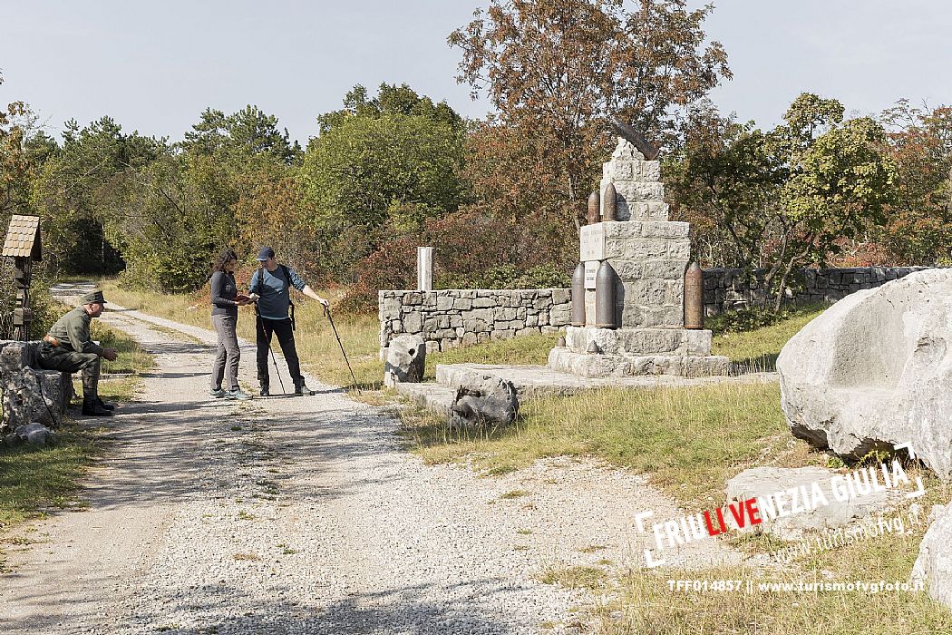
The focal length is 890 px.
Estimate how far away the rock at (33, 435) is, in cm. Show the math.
Edge pixels: (13, 432), (53, 432)
Actual span ≈ 36.1 cm
Span in pixels = 53 - 13 = 40 px
Distance = focal length · actual span / span in pixels = 890 · 36.1 / 40 = 803.2 cm
